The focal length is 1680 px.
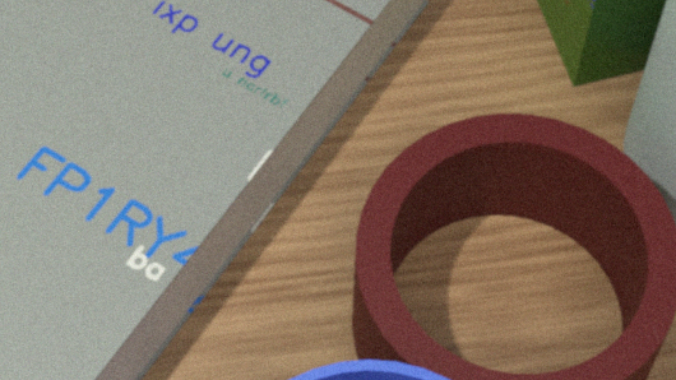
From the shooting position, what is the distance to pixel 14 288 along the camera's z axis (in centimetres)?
50.0

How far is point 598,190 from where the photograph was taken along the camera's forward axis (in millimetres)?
516

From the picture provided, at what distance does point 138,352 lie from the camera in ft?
1.685

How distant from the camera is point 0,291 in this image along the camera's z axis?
19.66 inches

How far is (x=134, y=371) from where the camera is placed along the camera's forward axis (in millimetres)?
520
